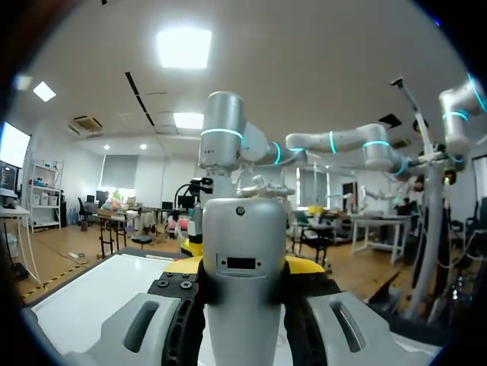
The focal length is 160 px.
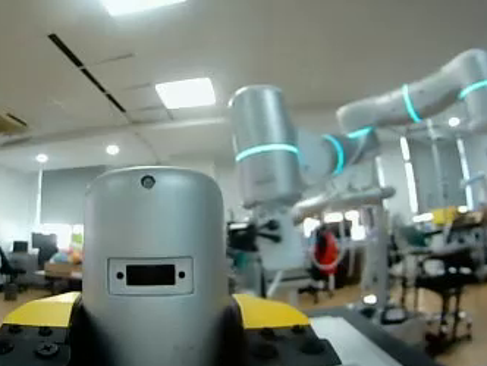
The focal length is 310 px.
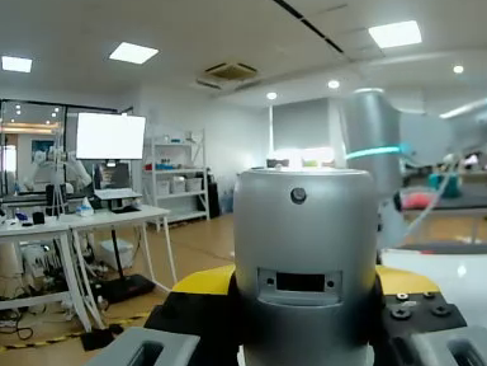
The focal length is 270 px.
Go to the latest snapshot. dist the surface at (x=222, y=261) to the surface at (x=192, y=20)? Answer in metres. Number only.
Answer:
2.69
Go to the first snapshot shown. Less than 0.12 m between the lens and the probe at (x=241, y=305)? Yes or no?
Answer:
Yes
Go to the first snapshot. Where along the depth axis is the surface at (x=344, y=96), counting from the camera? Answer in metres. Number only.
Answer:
1.92
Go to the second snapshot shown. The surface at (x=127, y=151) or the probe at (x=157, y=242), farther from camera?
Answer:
surface at (x=127, y=151)
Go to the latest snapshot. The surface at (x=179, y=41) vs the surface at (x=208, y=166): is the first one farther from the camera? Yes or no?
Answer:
No
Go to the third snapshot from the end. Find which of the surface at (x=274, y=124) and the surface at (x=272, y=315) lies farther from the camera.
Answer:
surface at (x=274, y=124)
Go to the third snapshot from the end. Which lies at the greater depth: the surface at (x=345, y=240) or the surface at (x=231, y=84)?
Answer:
surface at (x=345, y=240)
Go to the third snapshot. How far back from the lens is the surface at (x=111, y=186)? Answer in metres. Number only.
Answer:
2.07
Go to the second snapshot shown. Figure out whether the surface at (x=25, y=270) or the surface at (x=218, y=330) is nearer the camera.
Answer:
surface at (x=218, y=330)
